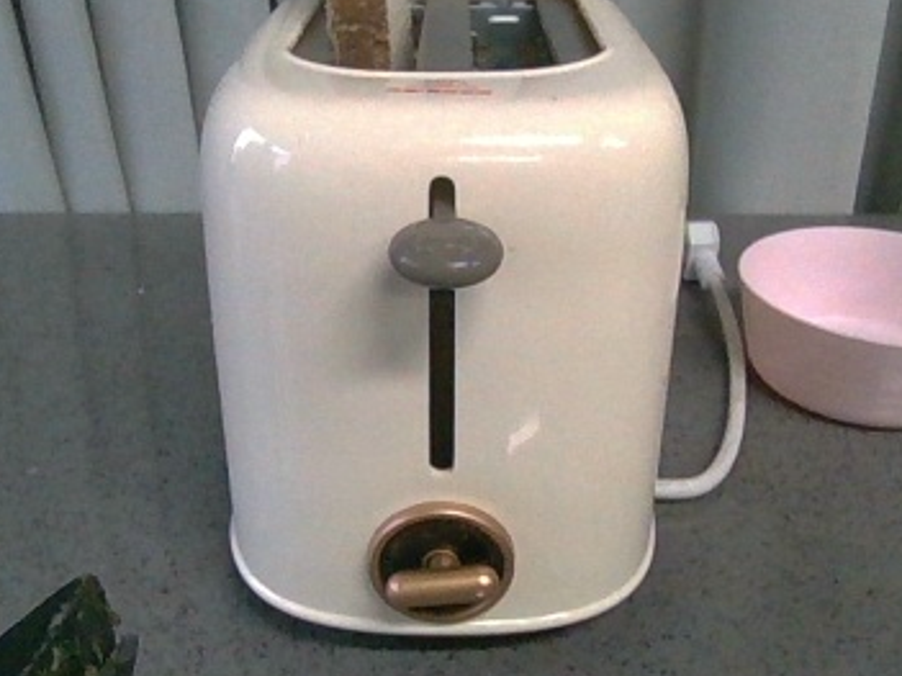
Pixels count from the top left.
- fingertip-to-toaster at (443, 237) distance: 13 centimetres
